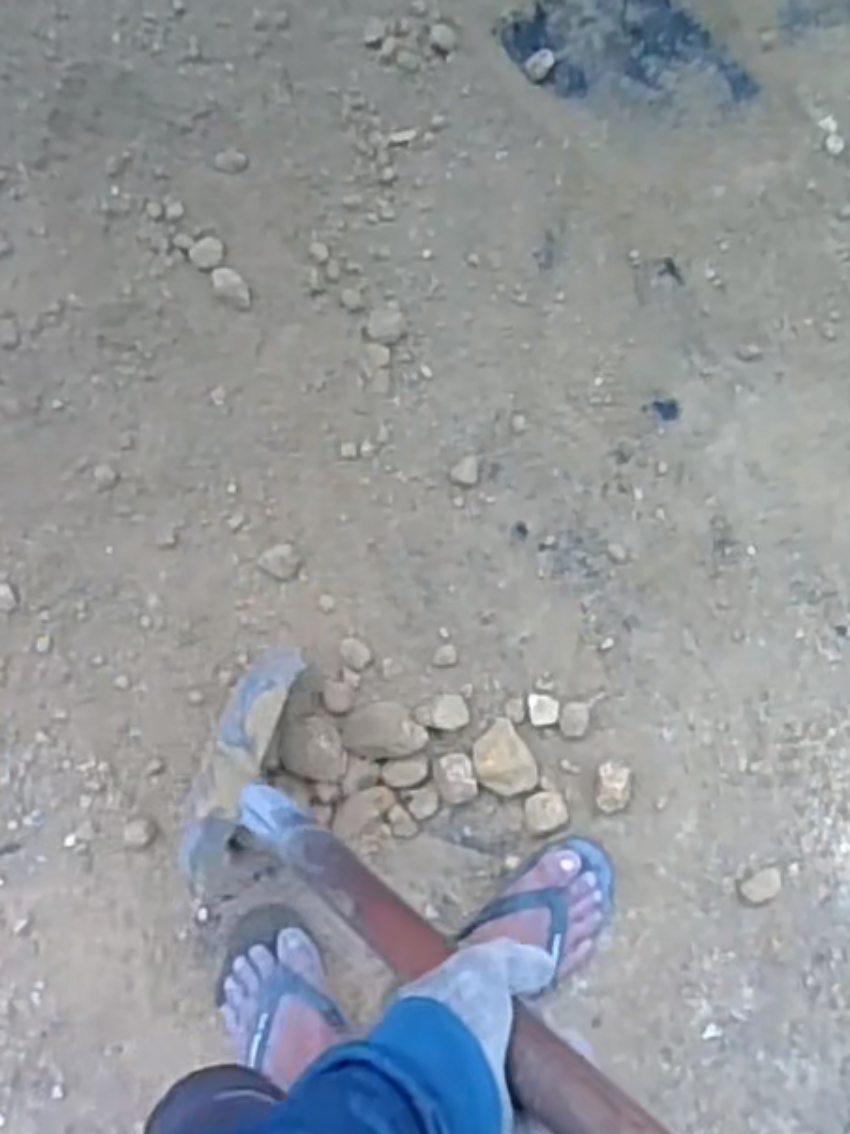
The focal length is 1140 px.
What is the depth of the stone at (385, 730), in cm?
114.2
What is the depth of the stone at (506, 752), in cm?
116.5
